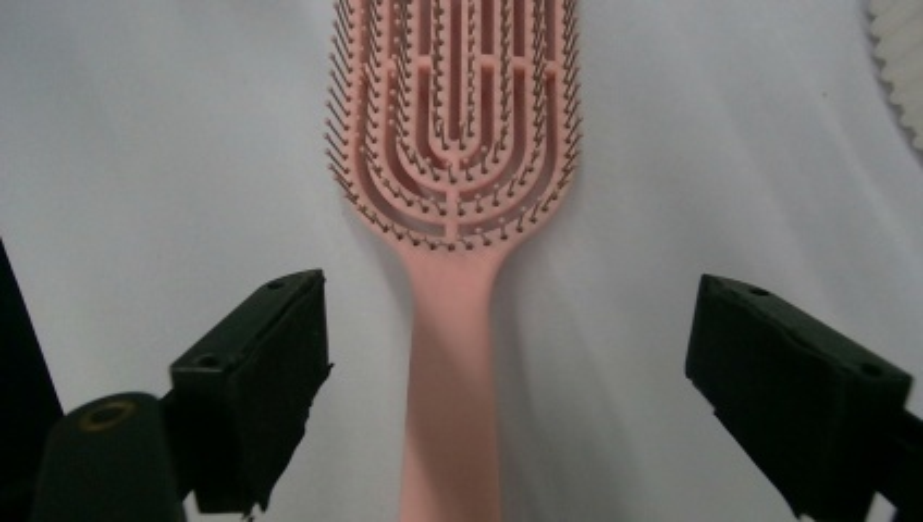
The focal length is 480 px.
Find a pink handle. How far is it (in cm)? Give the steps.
Location: (449, 488)
Edge pixels: (410, 389), (493, 389)
Size in pixels = 493 - 410 = 83 px
Actual size ≈ 2.1 cm
Distance = focal length · actual size / size in pixels = 480 · 2.1 / 83 = 12.1 cm
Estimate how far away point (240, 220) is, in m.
0.15
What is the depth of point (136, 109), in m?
0.16
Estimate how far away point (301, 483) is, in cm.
14.1
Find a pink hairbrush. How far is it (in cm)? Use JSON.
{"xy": [453, 135], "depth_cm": 13.7}
